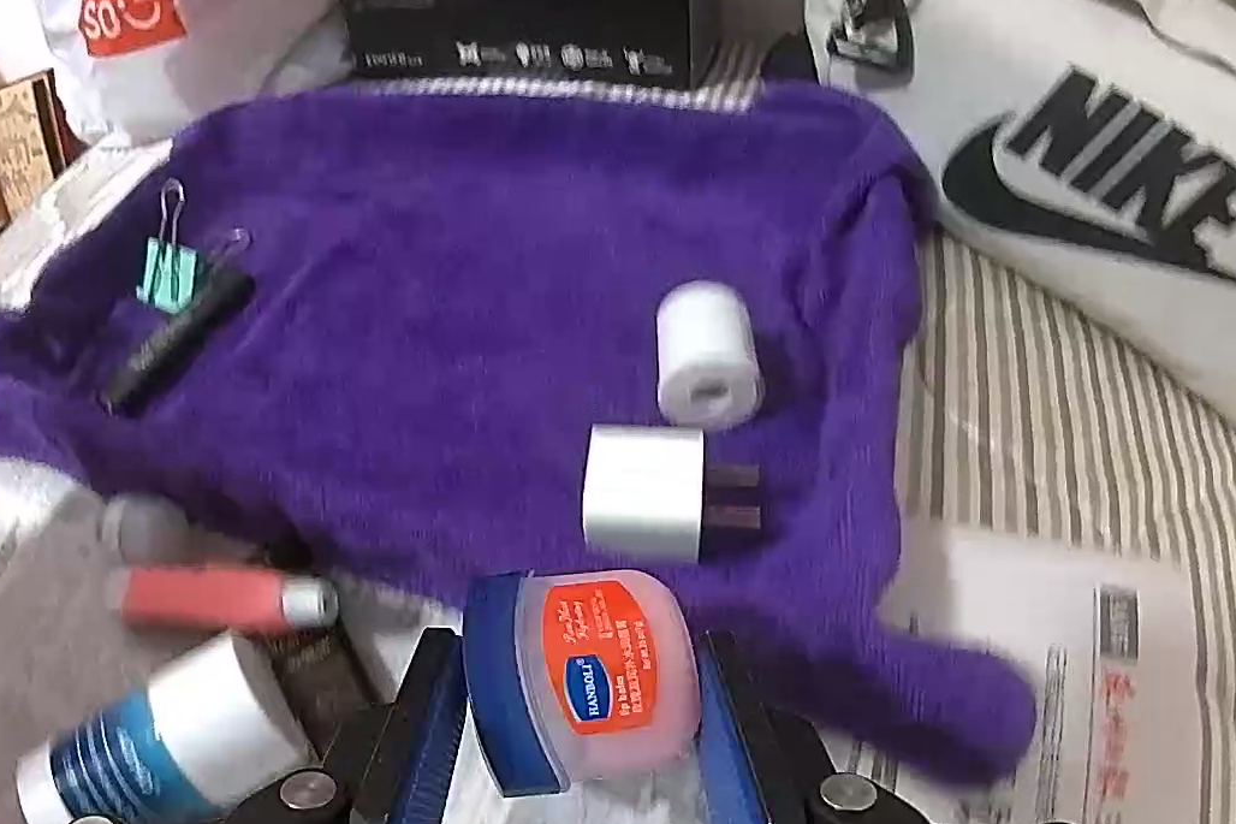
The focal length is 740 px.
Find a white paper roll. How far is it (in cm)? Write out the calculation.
Location: (707, 374)
Edge pixels: (708, 283), (711, 429)
Apparent span = √((711 - 708)² + (429 - 283)²) = 146 px
True span ≈ 4.3 cm
Depth = focal length · true span / apparent span = 740 · 4.3 / 146 = 21.8 cm
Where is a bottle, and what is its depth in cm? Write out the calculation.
Location: (580, 667)
Edge pixels: (469, 693), (694, 657)
Apparent span = √((694 - 469)² + (693 - 657)²) = 228 px
True span ≈ 3.5 cm
Depth = focal length · true span / apparent span = 740 · 3.5 / 228 = 11.4 cm
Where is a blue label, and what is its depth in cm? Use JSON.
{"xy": [113, 765], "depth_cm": 13.7}
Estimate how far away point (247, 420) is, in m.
0.236
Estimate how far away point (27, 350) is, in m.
0.244
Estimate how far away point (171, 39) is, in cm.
32.3
